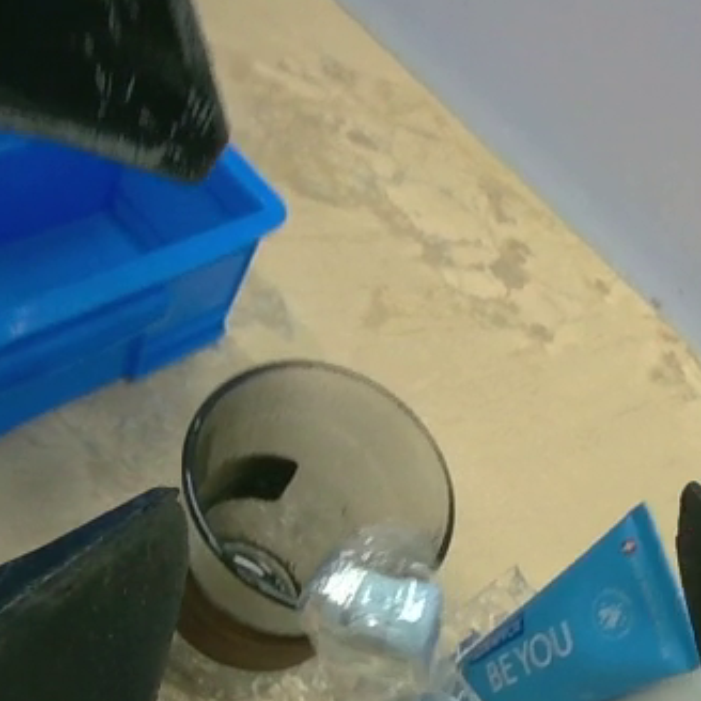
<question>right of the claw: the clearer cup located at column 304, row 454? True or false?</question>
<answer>False.</answer>
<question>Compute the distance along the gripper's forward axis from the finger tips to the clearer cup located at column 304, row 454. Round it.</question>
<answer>Approx. 3 in.</answer>
